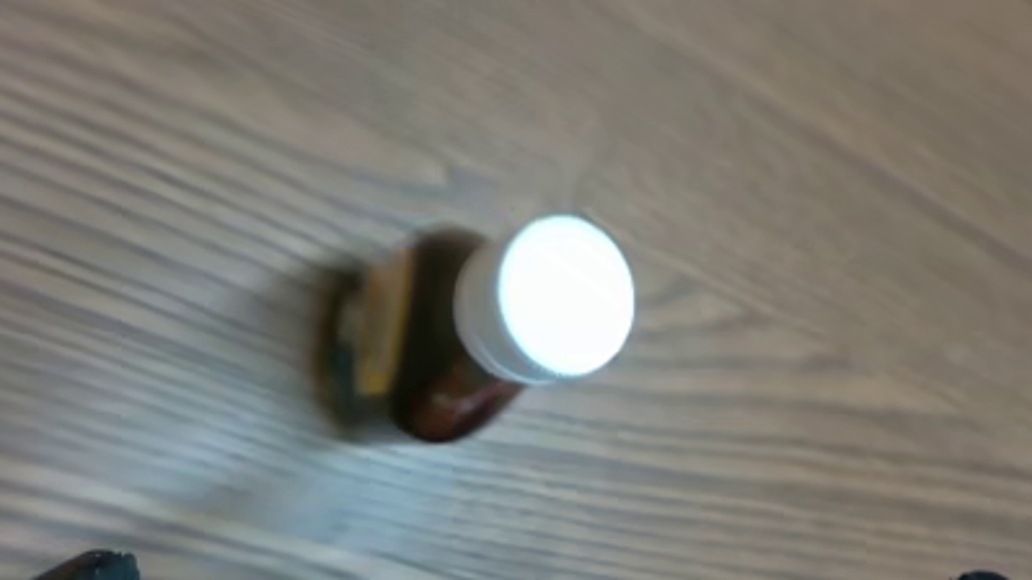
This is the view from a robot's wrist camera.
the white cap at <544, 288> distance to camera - 6 inches.
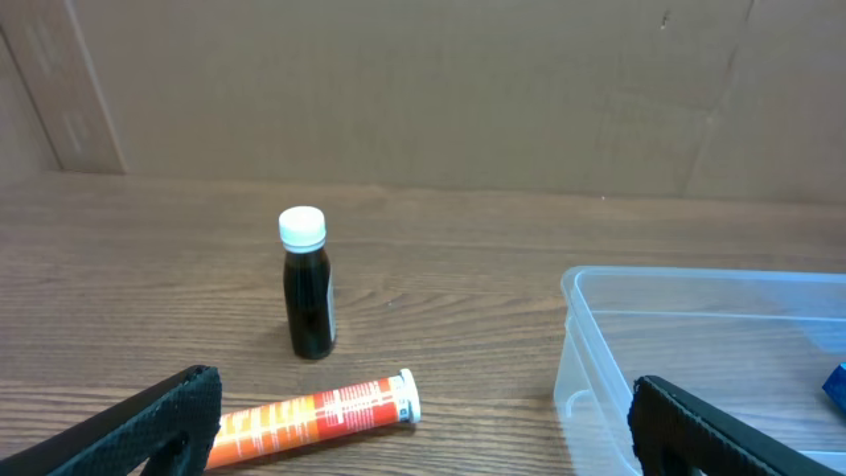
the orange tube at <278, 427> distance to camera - 10 inches.
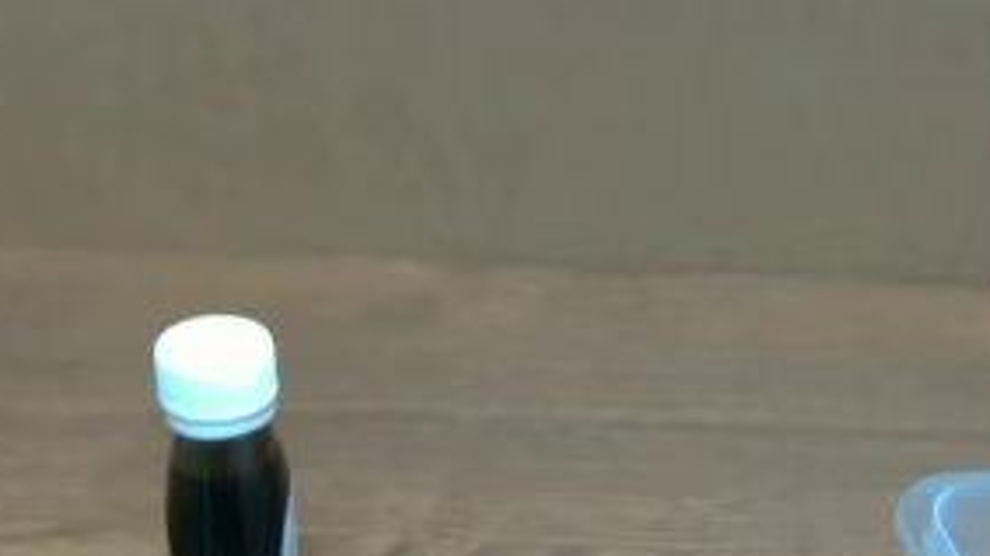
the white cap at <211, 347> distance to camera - 11 inches.
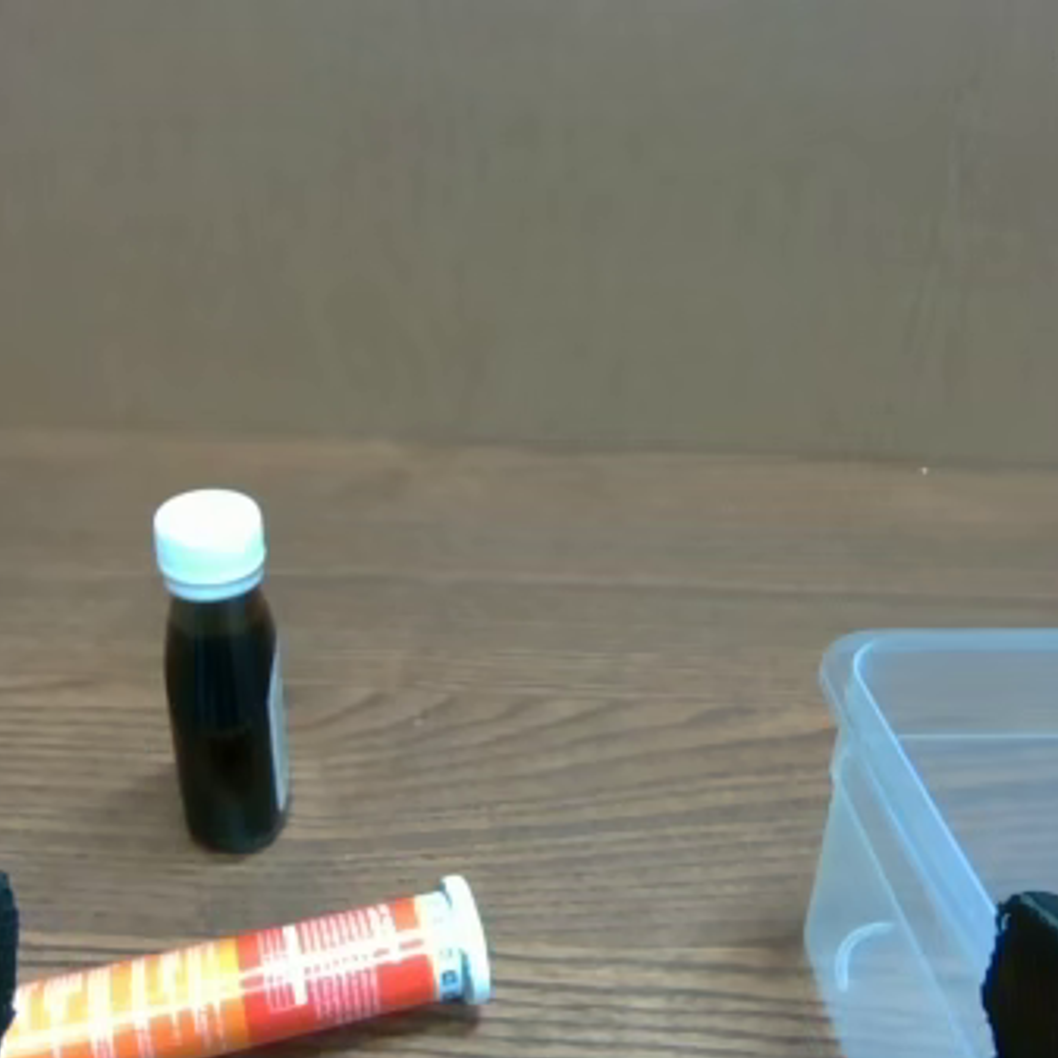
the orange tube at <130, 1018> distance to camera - 10 inches.
